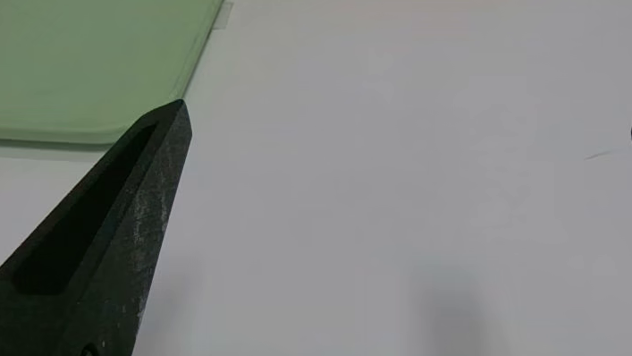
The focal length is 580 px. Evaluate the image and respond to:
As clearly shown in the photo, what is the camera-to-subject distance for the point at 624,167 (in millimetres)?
256

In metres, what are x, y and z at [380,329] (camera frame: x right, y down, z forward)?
(0.023, 0.052, 0.204)

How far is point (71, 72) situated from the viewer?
0.300m

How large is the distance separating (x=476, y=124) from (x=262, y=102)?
0.346ft

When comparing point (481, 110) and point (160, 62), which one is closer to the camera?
point (481, 110)

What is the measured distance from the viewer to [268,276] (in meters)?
0.219

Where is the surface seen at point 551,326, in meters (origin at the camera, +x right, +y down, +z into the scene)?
(0.084, 0.052, 0.203)

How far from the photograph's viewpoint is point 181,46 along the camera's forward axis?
31.7cm

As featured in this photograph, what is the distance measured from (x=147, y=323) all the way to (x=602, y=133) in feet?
0.720

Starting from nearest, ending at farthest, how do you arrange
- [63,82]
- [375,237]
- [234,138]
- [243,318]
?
[243,318]
[375,237]
[234,138]
[63,82]

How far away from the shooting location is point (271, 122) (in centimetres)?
27.7

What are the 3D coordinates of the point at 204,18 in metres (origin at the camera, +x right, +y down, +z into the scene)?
(-0.064, -0.093, 0.336)

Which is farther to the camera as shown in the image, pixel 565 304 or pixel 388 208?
pixel 388 208

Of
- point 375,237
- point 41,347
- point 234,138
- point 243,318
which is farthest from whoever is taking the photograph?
point 234,138

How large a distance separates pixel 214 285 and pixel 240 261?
13 mm

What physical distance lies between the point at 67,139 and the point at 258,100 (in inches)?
3.45

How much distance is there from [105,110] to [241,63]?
0.238 ft

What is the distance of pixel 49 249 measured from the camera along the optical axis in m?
0.084

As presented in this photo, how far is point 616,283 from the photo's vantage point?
0.215 m

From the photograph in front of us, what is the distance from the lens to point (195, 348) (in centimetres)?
20.0

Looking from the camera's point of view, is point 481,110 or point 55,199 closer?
point 55,199

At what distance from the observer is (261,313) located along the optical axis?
0.684 feet

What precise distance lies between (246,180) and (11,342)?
18.4 centimetres
